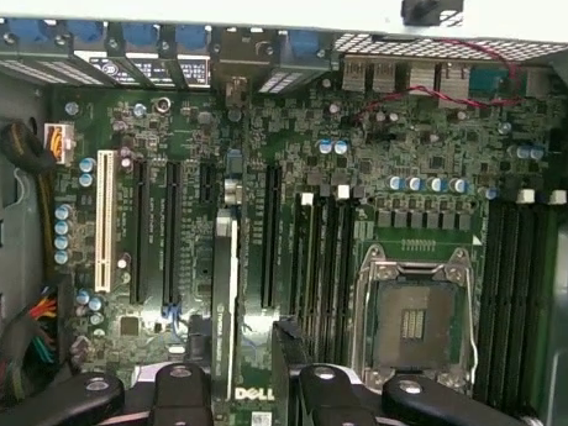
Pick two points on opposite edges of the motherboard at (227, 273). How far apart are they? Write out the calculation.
Actual size ≈ 26.3 cm
Opposite edges: (74, 279), (486, 264)
Size in the image = √((486 − 74)² + (279 − 264)²) = 412 px
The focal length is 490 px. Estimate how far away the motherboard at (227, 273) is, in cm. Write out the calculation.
Depth = focal length × actual size / size in the image = 490 × 26.3 / 412 = 31.3 cm
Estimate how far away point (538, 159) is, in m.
0.306
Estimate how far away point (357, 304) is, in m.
0.310
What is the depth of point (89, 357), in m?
0.310
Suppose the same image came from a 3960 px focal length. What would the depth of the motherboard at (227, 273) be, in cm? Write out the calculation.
Depth = focal length × actual size / size in the image = 3960 × 26.3 / 412 = 252.8 cm
